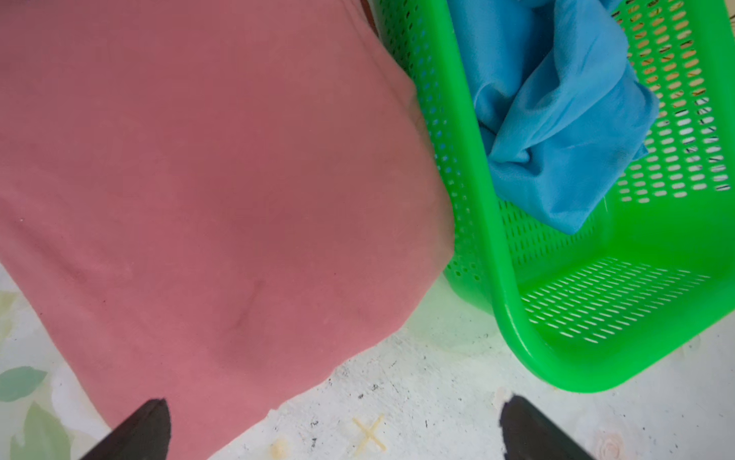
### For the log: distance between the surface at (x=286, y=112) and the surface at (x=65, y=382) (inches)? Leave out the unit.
7

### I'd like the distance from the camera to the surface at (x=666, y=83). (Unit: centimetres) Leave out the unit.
30

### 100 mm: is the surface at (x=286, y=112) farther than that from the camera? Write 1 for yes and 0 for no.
1

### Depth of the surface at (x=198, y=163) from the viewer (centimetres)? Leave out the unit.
16

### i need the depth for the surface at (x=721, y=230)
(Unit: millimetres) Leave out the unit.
289

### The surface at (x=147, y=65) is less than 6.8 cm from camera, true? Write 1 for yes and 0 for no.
0

